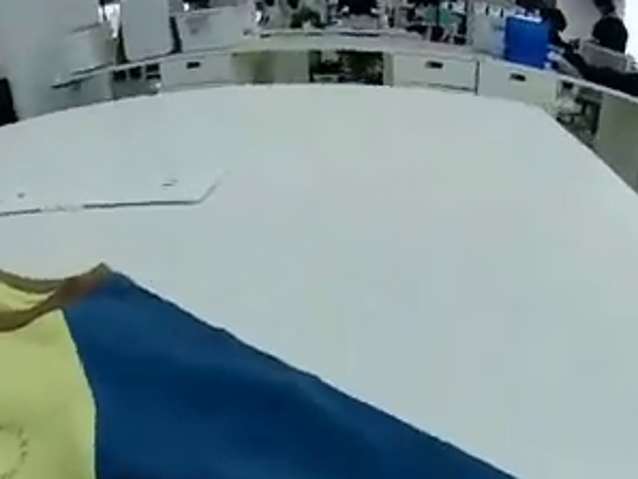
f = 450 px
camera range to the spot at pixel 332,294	25.7 cm
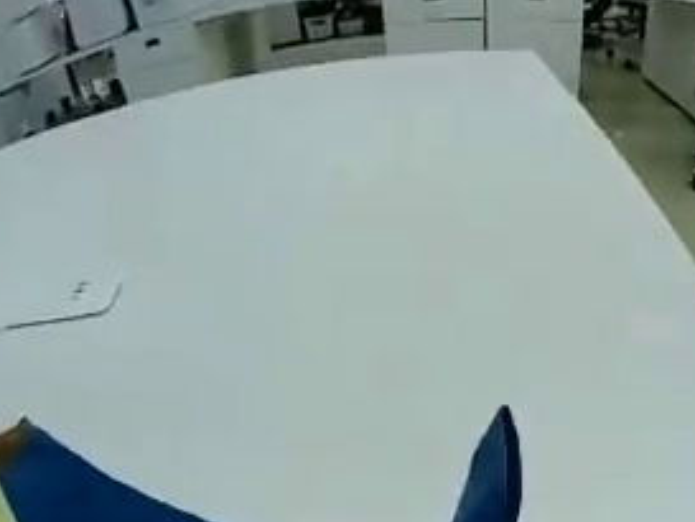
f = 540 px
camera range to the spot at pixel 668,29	241.3 cm
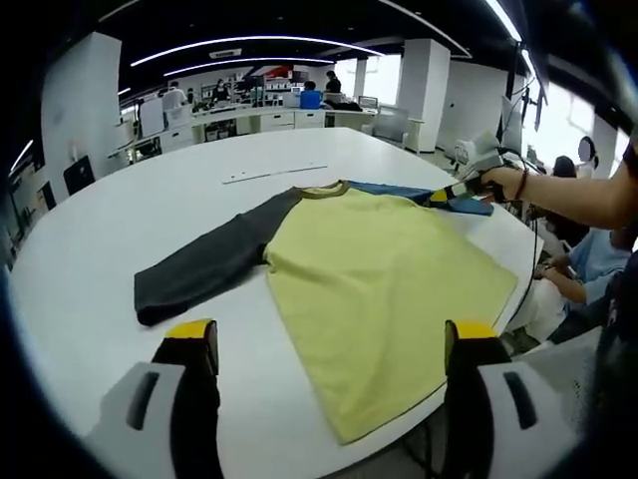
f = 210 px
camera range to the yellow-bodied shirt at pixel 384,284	26.3 cm
